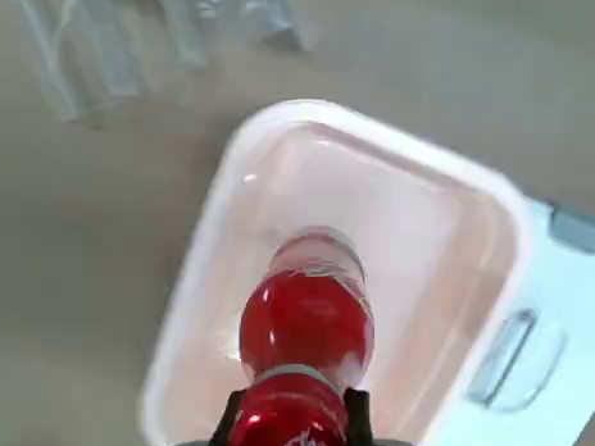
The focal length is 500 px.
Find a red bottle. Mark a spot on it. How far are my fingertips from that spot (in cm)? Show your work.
Where the fingertips would meet: at (302, 411), depth ≈ 15.6 cm
Red bottle: at (307, 326), depth ≈ 17.4 cm
Ahead = object depth - fingertip depth = 17.4 - 15.6 = 1.8 cm
Right of the fingertips ≈ 0.1 cm
Down from the fingertips ≈ -2.4 cm
Straight-line distance = √(ahead² + right² + down²) = √(1.8² + 0.1² + (-2.4)²) = 3.0 cm
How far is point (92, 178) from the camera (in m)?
0.494
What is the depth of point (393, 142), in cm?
34.0
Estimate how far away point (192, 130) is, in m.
0.479
